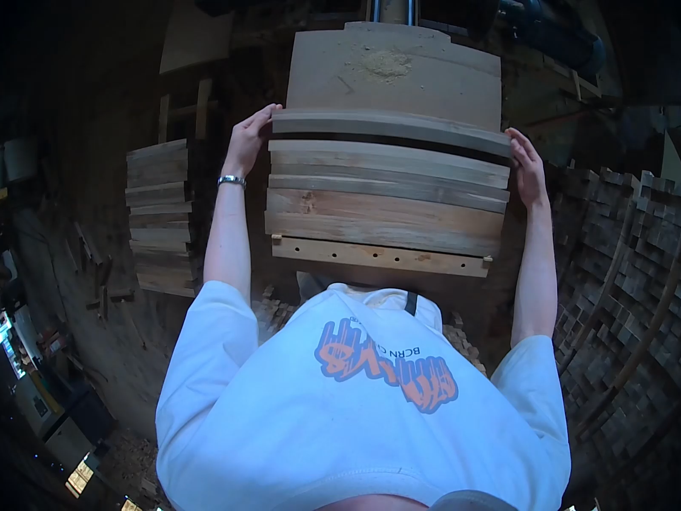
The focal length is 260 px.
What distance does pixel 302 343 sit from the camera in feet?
0.986

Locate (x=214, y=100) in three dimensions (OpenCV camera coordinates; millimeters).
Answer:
(-634, -773, 1025)

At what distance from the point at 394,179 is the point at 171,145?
3.352 ft

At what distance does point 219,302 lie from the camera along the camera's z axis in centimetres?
32.1

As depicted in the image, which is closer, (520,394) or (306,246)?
(520,394)

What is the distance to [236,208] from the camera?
398mm

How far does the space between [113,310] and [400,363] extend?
2.634 meters

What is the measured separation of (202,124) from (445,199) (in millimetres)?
1204

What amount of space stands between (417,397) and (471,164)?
404 millimetres

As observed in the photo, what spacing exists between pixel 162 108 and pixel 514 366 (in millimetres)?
1755

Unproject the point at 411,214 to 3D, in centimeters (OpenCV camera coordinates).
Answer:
(13.1, -7.7, 46.7)

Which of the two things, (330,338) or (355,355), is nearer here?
(355,355)

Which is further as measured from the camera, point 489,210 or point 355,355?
point 489,210

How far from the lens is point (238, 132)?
0.401 meters

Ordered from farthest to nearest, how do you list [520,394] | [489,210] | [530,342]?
[489,210] > [530,342] > [520,394]

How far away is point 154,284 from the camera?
108.1cm

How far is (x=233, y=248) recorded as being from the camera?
1.250ft

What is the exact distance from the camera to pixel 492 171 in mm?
414

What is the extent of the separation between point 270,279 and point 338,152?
112.1cm

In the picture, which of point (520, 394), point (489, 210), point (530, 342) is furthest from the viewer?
point (489, 210)

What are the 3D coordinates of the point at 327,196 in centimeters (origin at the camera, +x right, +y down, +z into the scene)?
(-2.4, -11.0, 47.7)

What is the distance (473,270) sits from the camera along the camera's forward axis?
0.484 metres

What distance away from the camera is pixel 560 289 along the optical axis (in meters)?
0.836
